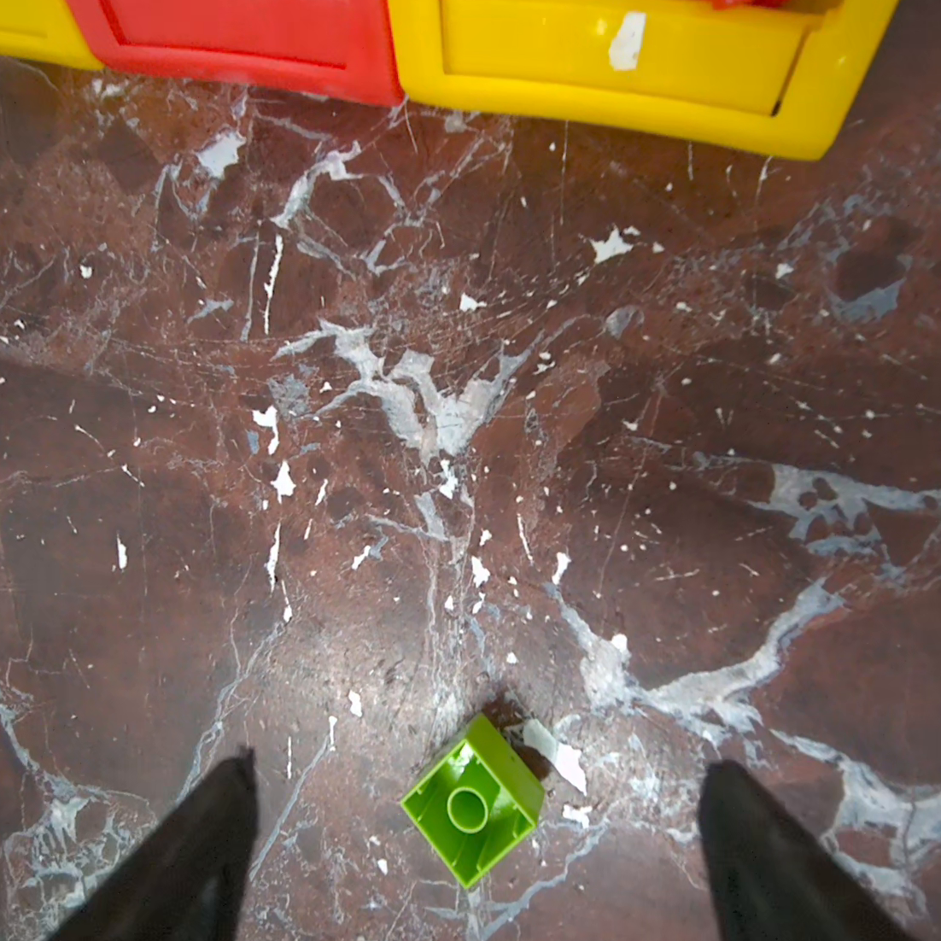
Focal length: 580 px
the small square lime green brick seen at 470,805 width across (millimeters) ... 37
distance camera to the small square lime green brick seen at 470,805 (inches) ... 7
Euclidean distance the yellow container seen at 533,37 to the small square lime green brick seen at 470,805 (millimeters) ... 210
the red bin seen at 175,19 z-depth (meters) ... 0.19
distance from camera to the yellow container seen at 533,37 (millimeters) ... 152
